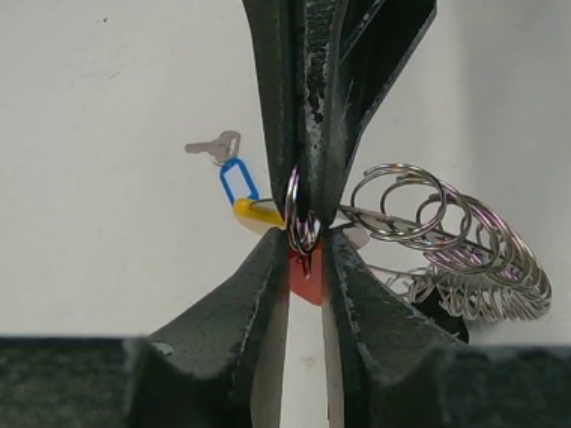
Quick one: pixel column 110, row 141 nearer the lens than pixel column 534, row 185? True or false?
false
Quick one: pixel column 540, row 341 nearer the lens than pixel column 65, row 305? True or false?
true
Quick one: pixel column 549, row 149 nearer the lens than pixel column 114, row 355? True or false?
false
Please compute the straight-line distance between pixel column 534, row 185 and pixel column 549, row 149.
about 0.9 inches
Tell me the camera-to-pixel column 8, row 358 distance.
about 1.4 inches
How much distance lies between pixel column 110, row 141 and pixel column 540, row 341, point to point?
about 15.0 inches
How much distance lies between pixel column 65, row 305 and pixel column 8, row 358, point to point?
about 19.2 inches
